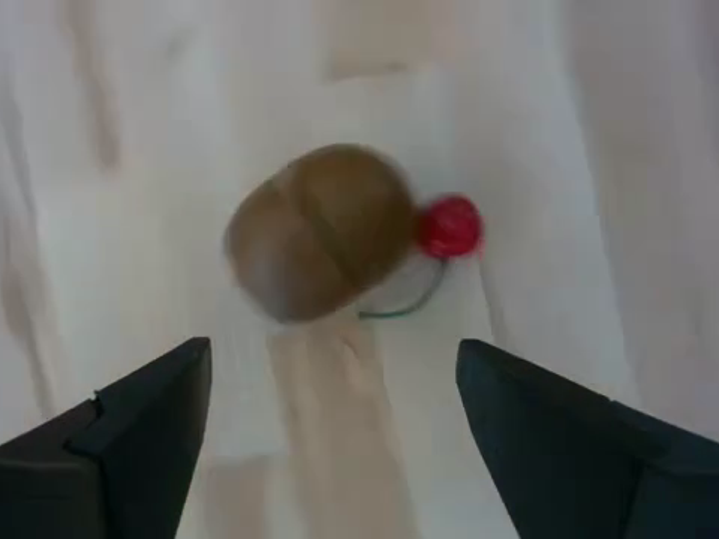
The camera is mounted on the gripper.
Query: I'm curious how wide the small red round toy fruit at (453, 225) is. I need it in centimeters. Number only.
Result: 2.3
